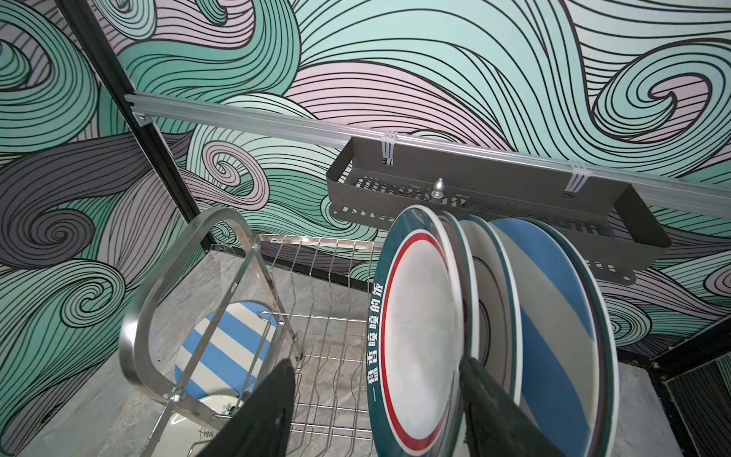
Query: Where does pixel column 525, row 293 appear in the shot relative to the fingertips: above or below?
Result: Pixel column 525, row 293 appears above the fingertips in the shot.
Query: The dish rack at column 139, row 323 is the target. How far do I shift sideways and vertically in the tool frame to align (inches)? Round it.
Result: The in-plane displacement from the gripper axis to the dish rack at column 139, row 323 amounts to 7 inches to the left and 2 inches down.
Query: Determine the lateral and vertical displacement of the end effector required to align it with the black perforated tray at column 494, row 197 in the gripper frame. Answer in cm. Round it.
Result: Go 19 centimeters to the right and 6 centimeters down.
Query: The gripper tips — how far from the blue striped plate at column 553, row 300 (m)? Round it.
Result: approx 0.13 meters
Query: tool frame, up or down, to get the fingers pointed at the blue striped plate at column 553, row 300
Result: To aim directly at the blue striped plate at column 553, row 300, the end effector must shift, in its own frame, down.
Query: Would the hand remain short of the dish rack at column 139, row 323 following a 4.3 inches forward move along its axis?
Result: no
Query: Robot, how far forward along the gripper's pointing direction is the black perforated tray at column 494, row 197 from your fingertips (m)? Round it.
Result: 0.32 meters along the approach axis.
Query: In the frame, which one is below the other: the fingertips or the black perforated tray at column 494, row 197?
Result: In the frame, the fingertips are below the black perforated tray at column 494, row 197.
